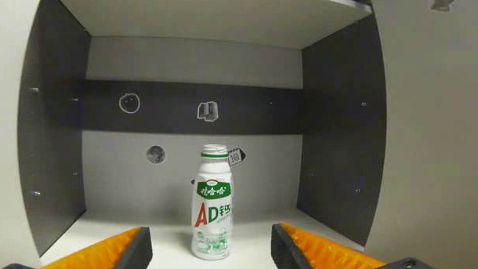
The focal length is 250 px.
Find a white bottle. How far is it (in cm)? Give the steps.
Pixel: (211, 201)
Edge pixels: (191, 202), (233, 203)
Apparent size = √((233 − 191)² + (203 − 202)²) = 42 px
Physical size ≈ 6.1 cm
Distance from the camera = focal length × physical size / apparent size = 250 × 6.1 / 42 = 36.3 cm
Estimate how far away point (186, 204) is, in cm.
54.8
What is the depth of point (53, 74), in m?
0.344
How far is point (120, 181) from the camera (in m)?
0.524
